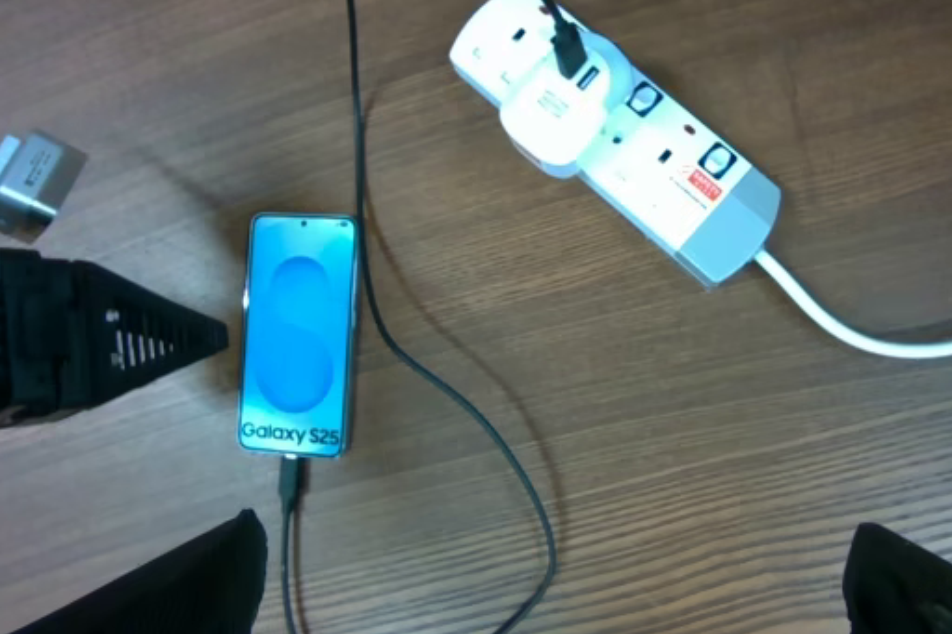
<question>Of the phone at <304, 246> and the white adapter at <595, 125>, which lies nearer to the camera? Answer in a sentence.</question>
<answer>Out of the phone at <304, 246> and the white adapter at <595, 125>, closest to the camera is the white adapter.</answer>
